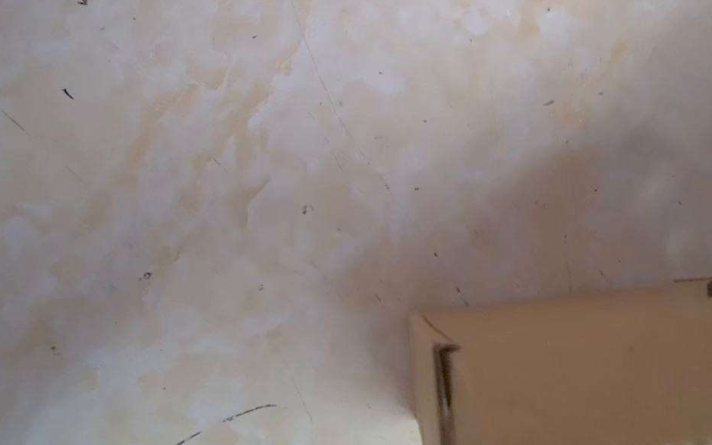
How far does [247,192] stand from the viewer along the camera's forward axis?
0.279 metres

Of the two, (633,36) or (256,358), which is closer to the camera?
(256,358)

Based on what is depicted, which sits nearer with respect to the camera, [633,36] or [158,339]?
[158,339]

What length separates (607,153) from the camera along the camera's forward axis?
0.903 ft

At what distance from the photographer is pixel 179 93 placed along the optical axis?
290 mm

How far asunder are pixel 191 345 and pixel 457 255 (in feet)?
0.437

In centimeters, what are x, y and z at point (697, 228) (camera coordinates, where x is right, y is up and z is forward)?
(19.9, -0.3, 26.5)

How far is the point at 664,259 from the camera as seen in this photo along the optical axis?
262 millimetres

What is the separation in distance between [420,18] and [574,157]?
0.117m

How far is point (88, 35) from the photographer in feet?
0.977

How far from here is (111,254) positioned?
27.6cm

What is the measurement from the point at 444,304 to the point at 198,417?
124 millimetres

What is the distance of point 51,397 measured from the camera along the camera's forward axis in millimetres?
266

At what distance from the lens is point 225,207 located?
0.913 feet

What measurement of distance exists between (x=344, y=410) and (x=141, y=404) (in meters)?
0.090

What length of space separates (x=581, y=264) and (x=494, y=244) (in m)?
0.050

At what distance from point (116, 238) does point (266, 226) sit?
0.222 feet

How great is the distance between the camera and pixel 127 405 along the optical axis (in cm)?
26.3

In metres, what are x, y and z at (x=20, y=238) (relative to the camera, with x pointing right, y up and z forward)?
(-0.148, -0.006, 0.279)

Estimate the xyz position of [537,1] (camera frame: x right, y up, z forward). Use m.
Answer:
(0.112, 0.127, 0.295)

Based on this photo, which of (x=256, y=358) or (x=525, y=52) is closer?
(x=256, y=358)
